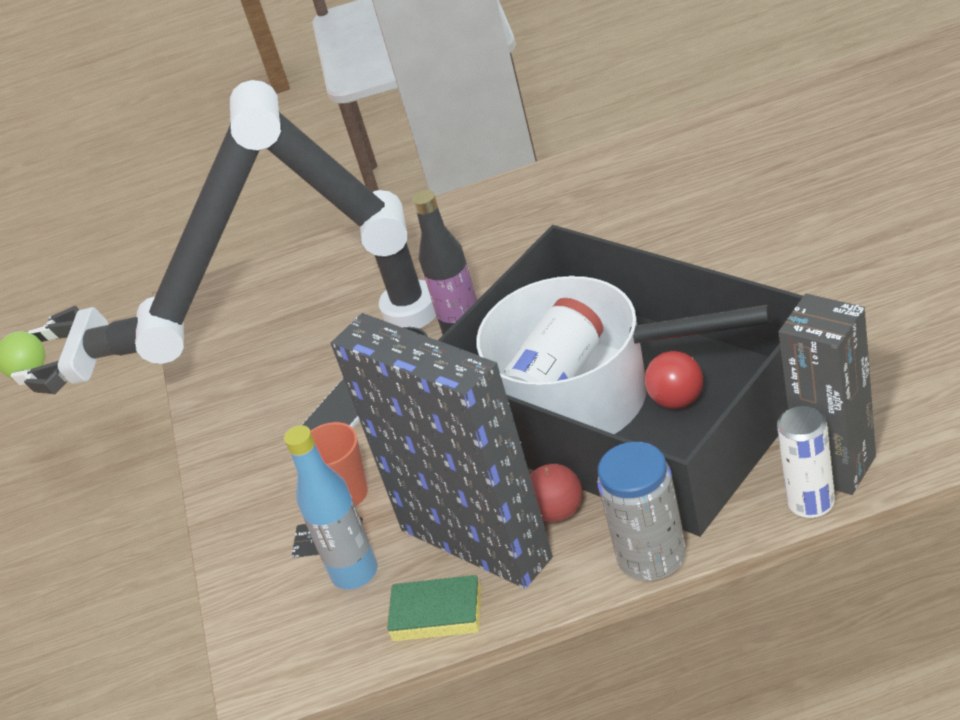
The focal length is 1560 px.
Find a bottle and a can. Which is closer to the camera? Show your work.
Bottle: pixel (442, 263), depth ~ 204.2 cm
Can: pixel (806, 461), depth ~ 170.4 cm
Depths: 170.4 < 204.2
Closer: can
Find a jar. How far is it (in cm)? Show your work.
Pixel: (641, 511)
Edge pixels: (627, 443), (654, 579)
Size in pixels = sqrt((654 - 627)**2 + (579 - 443)**2) = 139 px
True size ~ 16.2 cm
Depth = focal length * true size / size in pixels = 1560 * 16.2 / 139 = 181.8 cm
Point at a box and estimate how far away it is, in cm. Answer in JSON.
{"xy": [445, 446], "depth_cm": 168.2}
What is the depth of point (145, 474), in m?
3.38
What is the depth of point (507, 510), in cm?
170.7
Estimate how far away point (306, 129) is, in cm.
429.6
